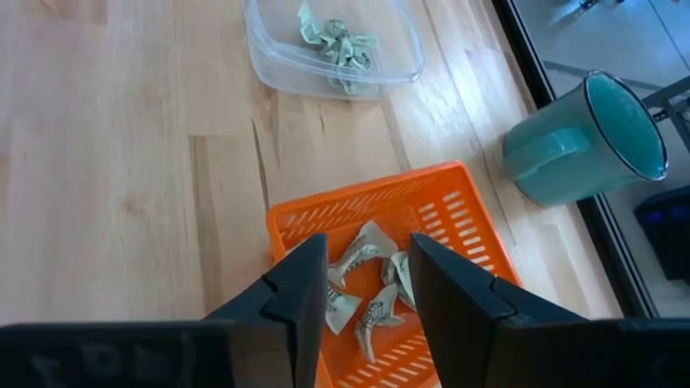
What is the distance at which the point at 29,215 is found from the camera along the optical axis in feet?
0.581

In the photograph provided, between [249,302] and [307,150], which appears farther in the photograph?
[307,150]

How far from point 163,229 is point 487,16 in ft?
1.547

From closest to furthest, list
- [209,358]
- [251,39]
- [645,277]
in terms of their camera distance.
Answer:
[209,358]
[251,39]
[645,277]

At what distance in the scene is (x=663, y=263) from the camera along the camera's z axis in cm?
206.6

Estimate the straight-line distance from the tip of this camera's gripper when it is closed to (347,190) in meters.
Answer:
0.094

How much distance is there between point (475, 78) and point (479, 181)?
13.6 cm

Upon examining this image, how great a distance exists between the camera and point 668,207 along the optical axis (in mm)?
2020

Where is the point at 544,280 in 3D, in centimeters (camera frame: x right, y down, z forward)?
(19.1, 8.3, 33.0)

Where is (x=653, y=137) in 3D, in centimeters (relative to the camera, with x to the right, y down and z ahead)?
(29.3, -5.2, 32.8)

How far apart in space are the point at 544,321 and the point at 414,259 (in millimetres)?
46

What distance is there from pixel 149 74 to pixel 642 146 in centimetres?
42.3

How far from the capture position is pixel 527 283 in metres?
0.318

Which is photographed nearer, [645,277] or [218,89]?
[218,89]

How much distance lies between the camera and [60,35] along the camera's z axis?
215 mm

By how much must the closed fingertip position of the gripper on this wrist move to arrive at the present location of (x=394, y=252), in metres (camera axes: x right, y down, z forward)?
(0.024, 0.022, 0.130)

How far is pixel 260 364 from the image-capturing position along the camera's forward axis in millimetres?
39

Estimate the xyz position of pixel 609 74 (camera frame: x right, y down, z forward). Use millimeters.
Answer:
(254, -112, 331)

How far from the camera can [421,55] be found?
0.990 ft

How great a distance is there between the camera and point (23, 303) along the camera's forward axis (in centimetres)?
16.5

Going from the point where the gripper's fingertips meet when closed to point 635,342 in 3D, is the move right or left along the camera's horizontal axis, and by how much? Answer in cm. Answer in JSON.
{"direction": "right", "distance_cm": 2.1}

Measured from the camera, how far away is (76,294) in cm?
17.4

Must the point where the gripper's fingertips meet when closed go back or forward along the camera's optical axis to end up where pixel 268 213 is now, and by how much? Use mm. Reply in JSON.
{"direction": "forward", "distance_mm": 65}

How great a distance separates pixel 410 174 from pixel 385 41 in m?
0.188

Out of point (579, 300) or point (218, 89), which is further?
point (579, 300)

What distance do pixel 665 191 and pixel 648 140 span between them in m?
2.424

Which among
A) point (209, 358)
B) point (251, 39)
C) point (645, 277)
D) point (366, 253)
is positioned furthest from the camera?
point (645, 277)
